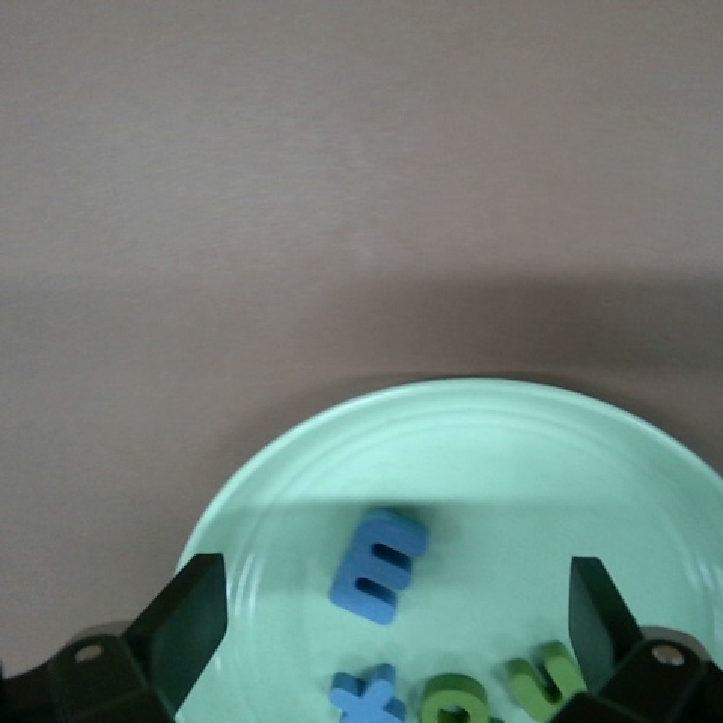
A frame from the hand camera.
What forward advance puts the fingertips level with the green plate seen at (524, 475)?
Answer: 3.0 centimetres
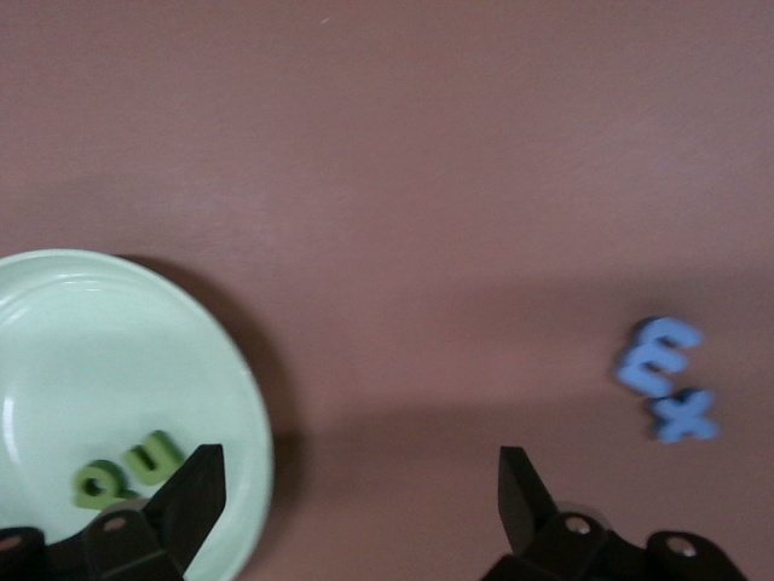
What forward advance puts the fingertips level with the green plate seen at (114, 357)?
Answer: 8.3 centimetres
